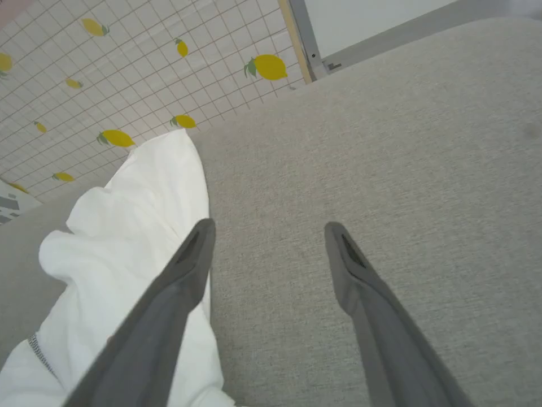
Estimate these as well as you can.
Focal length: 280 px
(1) How far from the camera would you say pixel x=153, y=241 is?
A) 540 mm
B) 267 mm
C) 1092 mm
Solution: B)
(2) please estimate depth for pixel x=249, y=87
A) 4047 mm
B) 1875 mm
C) 868 mm
D) 8736 mm
Solution: C)
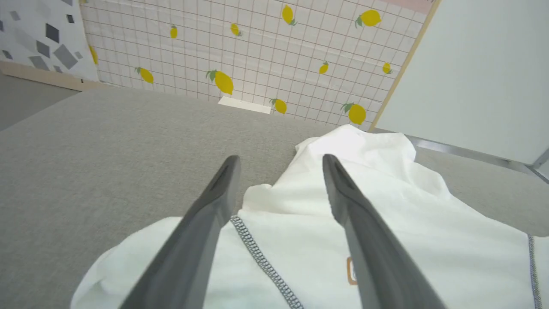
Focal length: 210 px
(3) How far from the camera would you say pixel x=372, y=81 is?
A) 823 mm
B) 485 mm
Solution: A)
(4) please estimate depth for pixel x=493, y=268
A) 131 mm
B) 210 mm
C) 82 mm
D) 335 mm
Solution: B)
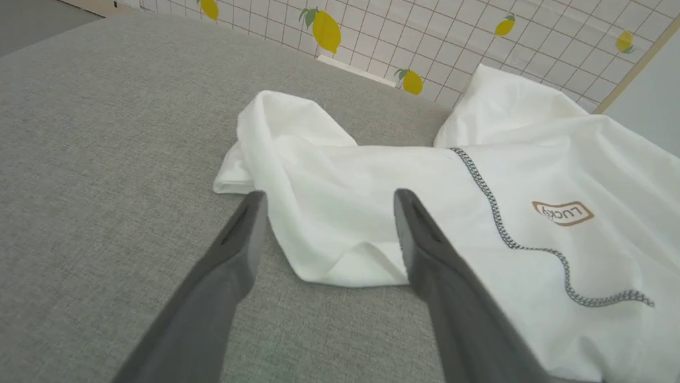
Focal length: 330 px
(5) How far from the camera would you say pixel x=96, y=157 is?
A) 127 mm
B) 89 mm
C) 181 mm
D) 258 mm
Solution: C)
(6) please estimate depth for pixel x=4, y=221
A) 142 mm
B) 232 mm
Solution: A)
